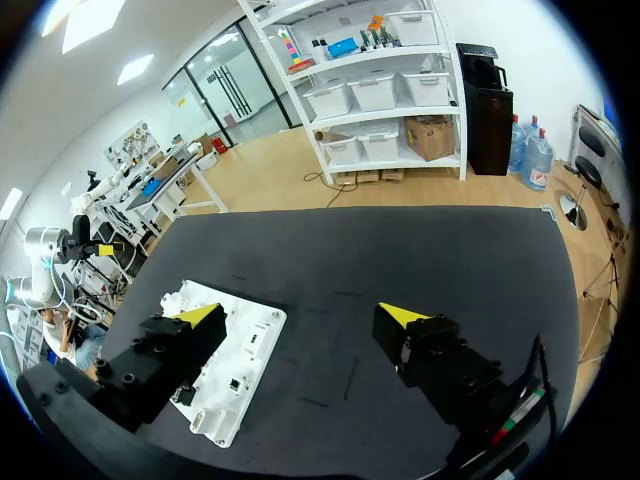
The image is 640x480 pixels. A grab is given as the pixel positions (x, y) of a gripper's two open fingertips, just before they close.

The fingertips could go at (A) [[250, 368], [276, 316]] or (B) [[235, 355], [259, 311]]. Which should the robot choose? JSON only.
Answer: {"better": "A", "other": "misses"}

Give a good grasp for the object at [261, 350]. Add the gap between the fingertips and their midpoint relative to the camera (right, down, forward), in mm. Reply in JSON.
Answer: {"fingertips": [[243, 361], [280, 320]], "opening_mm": 86, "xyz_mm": [-68, 155, 271]}

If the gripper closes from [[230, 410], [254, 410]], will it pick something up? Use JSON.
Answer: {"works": false, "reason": "misses"}

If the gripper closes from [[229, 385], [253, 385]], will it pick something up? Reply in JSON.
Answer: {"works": true}

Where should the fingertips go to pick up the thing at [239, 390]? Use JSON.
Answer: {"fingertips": [[228, 373], [254, 401]]}

